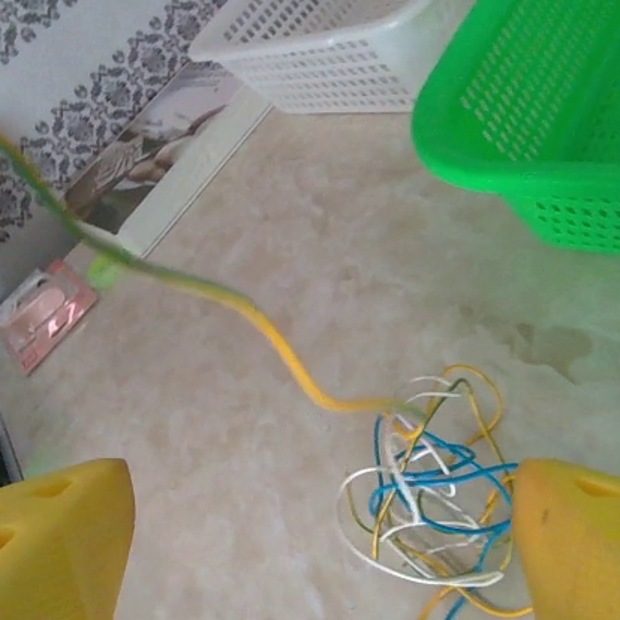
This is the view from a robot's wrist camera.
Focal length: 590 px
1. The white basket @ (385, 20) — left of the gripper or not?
nope
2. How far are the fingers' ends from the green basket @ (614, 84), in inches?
Around 14.6 in to the green basket @ (614, 84).
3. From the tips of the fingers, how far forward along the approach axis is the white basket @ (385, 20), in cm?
About 32.6 cm along the axis.
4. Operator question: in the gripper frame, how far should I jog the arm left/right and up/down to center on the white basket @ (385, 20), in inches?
Move the gripper 1.6 in right and 2.0 in up.
